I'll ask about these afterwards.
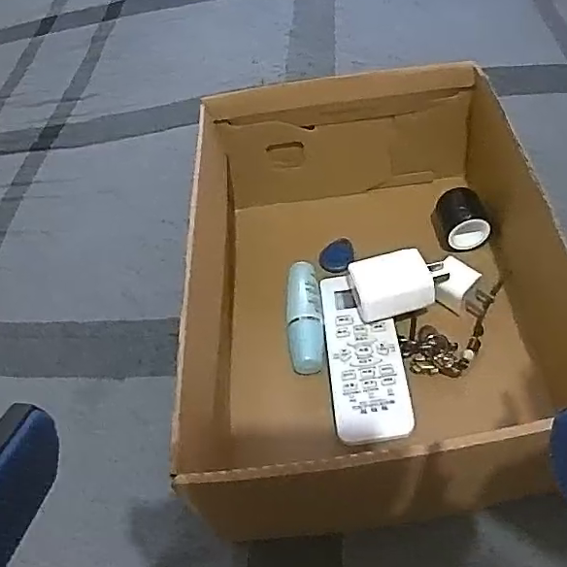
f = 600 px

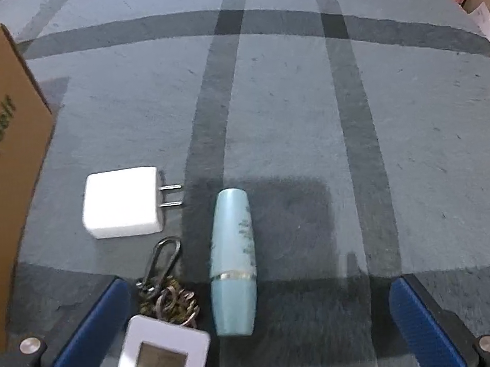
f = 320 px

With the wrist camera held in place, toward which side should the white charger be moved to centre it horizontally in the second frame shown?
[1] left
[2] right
[2]

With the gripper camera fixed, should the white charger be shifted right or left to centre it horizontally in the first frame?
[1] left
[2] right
[1]

